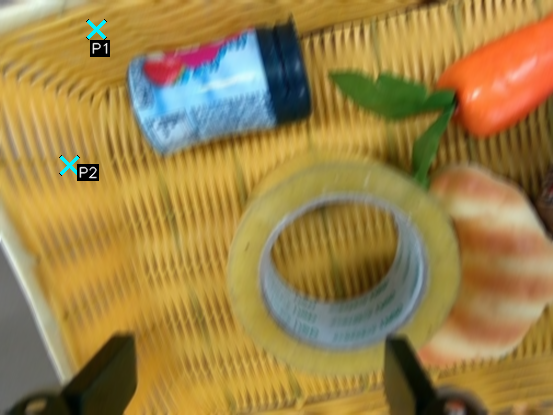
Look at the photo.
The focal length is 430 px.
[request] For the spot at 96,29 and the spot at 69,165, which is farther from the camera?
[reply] the spot at 69,165
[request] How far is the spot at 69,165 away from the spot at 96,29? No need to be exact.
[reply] 8 centimeters
